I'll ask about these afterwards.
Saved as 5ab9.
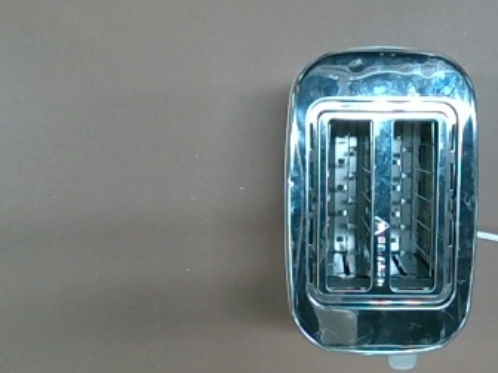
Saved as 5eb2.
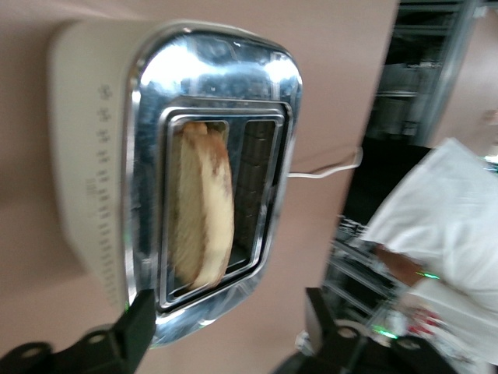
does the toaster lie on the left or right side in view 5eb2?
Left.
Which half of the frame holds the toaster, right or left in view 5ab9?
Right.
